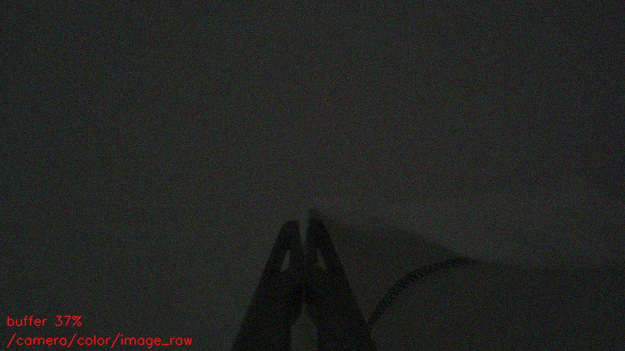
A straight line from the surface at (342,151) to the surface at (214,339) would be 246 mm long.
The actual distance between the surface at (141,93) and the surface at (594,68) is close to 367 mm.
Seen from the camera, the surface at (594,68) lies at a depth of 257 mm.
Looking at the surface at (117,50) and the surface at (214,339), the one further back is the surface at (214,339).
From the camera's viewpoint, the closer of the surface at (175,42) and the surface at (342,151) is the surface at (175,42).
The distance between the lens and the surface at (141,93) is 230 mm.
